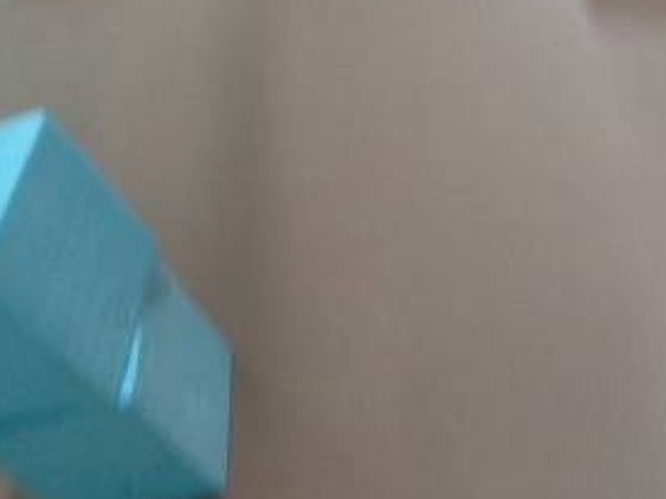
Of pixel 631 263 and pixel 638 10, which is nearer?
pixel 631 263

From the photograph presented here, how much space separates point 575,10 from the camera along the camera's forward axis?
16.20 inches

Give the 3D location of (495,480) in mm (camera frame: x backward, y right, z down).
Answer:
(-269, 48, 69)

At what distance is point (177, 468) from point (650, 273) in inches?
6.47

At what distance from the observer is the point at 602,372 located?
11.03 inches

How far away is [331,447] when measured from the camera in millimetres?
302

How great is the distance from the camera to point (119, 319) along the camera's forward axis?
28.1 cm

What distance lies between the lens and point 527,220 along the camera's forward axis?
0.337m

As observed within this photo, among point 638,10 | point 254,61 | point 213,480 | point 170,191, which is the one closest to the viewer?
point 213,480

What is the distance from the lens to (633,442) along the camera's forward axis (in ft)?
0.853

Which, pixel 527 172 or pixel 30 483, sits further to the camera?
pixel 527 172

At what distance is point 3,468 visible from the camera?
11.39 inches

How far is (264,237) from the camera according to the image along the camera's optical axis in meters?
0.389

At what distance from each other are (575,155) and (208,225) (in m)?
0.158

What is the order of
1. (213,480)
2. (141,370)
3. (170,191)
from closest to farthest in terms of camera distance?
(141,370)
(213,480)
(170,191)

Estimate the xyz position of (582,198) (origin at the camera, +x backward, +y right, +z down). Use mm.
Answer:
(-333, 89, -18)

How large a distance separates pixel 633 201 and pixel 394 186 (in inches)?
3.83

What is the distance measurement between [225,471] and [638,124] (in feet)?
0.643

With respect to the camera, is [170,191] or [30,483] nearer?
[30,483]

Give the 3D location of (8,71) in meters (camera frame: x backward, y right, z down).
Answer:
(-0.595, -0.197, -0.107)

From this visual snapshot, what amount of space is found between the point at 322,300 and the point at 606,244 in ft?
0.345

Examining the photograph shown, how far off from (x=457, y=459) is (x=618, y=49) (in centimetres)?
19.3

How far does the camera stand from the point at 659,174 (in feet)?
1.073
